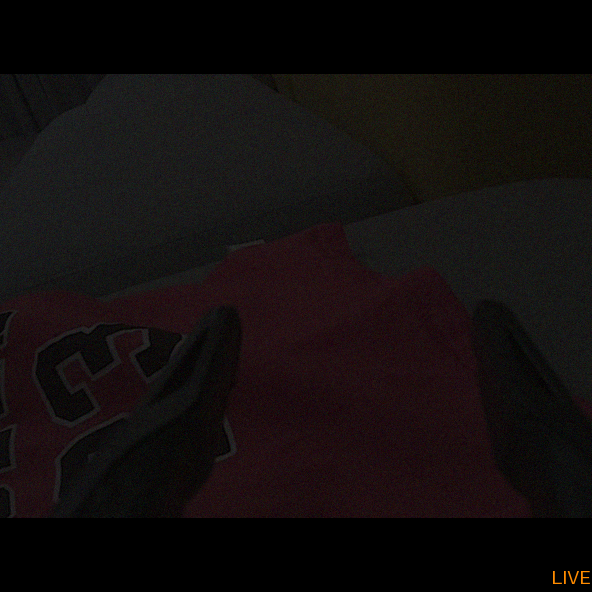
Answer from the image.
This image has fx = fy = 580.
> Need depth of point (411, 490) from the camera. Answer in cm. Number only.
21.0
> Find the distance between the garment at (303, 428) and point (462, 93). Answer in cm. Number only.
45.4
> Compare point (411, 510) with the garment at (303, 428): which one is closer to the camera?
point (411, 510)
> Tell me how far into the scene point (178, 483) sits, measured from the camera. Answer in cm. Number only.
8.0
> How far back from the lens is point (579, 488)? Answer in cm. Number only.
6.7
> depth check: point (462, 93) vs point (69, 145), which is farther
point (69, 145)
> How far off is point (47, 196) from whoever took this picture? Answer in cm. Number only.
76.6
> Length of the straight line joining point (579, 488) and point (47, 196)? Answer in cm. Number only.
79.8
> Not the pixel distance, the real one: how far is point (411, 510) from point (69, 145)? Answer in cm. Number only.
95.9
